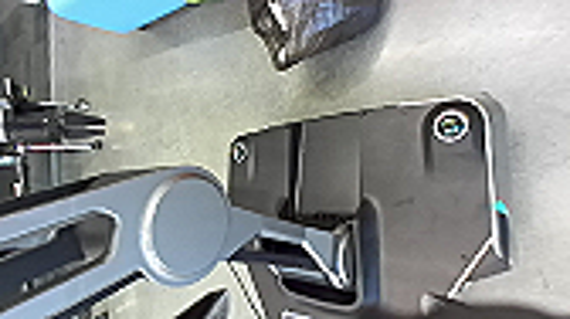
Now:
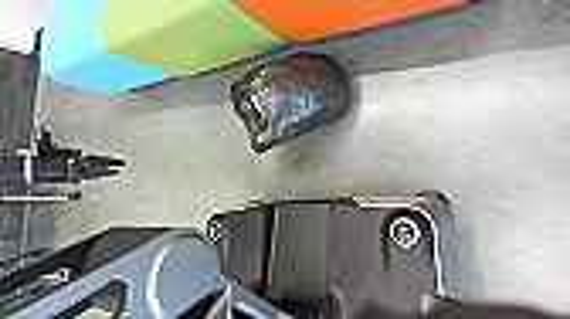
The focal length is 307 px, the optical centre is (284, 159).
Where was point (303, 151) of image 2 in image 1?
[328, 72]
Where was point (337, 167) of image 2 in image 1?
[367, 84]
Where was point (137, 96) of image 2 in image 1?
[149, 35]
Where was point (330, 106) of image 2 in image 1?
[361, 11]
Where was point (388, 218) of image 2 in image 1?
[432, 113]
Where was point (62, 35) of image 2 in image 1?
out of view
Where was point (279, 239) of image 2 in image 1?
[307, 154]
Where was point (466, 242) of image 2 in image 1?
[514, 150]
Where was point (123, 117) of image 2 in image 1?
[137, 59]
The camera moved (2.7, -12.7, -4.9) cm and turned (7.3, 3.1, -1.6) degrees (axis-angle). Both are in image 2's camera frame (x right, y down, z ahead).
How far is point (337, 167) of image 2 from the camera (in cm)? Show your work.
In image 1: (367, 84)
Lens distortion: small
Without the rotation = (367, 84) rotated by (-7.3, -3.1, 1.6) degrees = (349, 127)
Shift in y = 127 − 167 = -40 px
Pixels from centre = 127 − 159 = -32 px
Depth = (focal length × move down − pixels from centre × move ahead) ÷ shift = (307 × (-12.7) − (-32) × (-4.9)) ÷ (-40) = (-3898.9 − 156.8) ÷ (-40) = -4055.7 ÷ (-40) = 101.4 cm
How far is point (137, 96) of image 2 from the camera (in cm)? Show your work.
In image 1: (149, 35)
Lens distortion: small
Without the rotation = (149, 35) rotated by (-7.3, -3.1, 1.6) degrees = (138, 72)
Shift in y = 72 − 96 = -24 px
Pixels from centre = 72 − 159 = -87 px
Depth = (focal length × move down − pixels from centre × move ahead) ÷ shift = (307 × (-12.7) − (-87) × (-4.9)) ÷ (-24) = (-3898.9 − 426.3) ÷ (-24) = -4325.2 ÷ (-24) = 180.2 cm
